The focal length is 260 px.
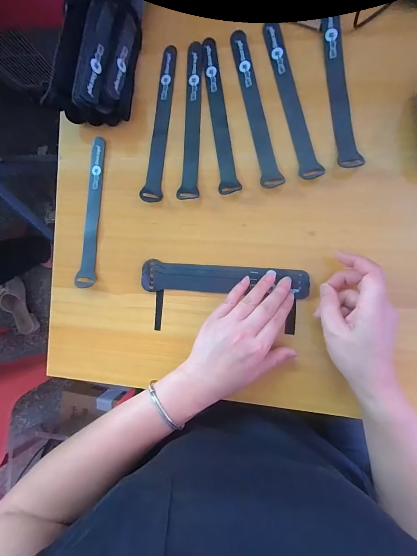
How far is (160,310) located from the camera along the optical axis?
0.330m

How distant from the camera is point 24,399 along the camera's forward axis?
959 mm

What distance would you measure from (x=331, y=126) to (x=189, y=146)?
6.77 inches

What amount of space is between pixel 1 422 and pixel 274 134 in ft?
2.802

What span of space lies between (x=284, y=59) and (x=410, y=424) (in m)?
0.419

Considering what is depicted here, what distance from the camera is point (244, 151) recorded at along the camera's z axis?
0.319m

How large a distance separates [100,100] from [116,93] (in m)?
0.022

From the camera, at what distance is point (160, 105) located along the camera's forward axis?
1.119 ft

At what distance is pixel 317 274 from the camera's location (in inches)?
11.73

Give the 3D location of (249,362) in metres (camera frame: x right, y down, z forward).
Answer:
(0.041, 0.085, 0.258)

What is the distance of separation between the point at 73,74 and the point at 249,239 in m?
0.277

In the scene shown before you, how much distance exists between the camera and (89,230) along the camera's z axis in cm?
34.5

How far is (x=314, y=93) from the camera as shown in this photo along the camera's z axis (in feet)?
1.014

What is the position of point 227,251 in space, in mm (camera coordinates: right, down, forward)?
(23, -31, 311)

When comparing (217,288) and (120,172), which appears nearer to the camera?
(217,288)

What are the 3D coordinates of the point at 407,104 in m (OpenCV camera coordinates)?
(0.222, -0.194, 0.286)

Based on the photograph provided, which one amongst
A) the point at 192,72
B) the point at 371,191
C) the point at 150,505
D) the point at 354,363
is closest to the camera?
the point at 150,505

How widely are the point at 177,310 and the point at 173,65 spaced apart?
32.4 centimetres

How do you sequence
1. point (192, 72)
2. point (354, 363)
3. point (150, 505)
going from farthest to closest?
point (192, 72), point (354, 363), point (150, 505)

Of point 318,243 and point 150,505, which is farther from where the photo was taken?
point 318,243

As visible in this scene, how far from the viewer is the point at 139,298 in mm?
331

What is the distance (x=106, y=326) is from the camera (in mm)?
336

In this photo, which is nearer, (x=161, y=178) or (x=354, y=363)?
(x=354, y=363)
